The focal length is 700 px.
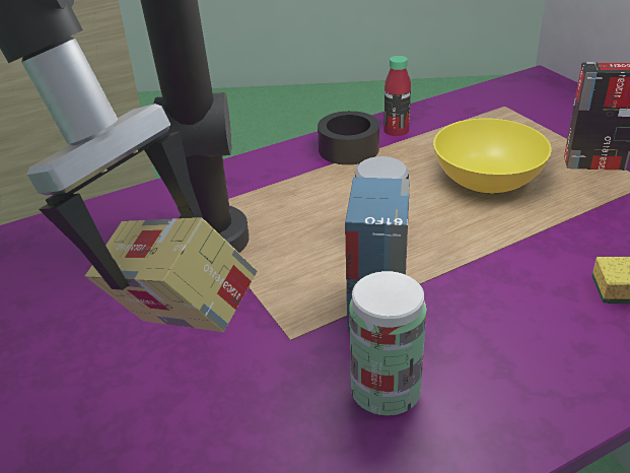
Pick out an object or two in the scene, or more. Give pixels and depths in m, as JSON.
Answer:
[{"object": "bottle", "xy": [397, 97], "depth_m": 1.228}, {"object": "box", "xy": [178, 273], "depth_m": 0.563}]

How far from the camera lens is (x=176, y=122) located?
88.0cm

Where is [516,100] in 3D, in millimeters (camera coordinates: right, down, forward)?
(390, -262, 1365)

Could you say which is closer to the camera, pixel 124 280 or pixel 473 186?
pixel 124 280

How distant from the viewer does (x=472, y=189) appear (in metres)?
1.086

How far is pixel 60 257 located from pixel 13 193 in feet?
3.506

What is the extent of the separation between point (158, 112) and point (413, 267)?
47.6 centimetres

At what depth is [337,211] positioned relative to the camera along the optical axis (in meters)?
1.083

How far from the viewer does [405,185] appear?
82.7 cm

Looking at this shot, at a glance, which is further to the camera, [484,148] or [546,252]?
[484,148]

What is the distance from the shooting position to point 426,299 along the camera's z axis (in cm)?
91.4

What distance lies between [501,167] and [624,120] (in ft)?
0.642

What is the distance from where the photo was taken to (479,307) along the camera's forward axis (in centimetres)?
89.9

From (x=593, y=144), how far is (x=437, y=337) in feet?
1.566

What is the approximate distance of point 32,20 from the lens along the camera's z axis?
0.517 m

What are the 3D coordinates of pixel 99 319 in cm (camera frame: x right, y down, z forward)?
(-27.9, 10.7, 91.1)

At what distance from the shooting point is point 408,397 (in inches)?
29.52

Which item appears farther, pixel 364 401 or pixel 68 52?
pixel 364 401
